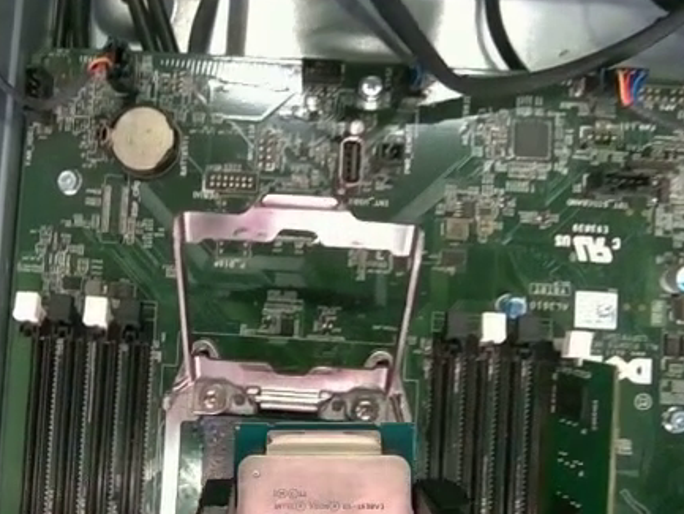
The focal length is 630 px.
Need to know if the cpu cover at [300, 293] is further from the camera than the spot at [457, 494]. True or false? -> True.
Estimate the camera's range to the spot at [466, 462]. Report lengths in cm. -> It's roughly 19.5 cm from the lens.
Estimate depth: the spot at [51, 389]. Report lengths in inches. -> Approximately 7.4 in.
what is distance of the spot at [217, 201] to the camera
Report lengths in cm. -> 19.7 cm, roughly.
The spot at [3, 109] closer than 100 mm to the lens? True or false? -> False.
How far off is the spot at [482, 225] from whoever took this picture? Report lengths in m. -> Roughly 0.201 m.
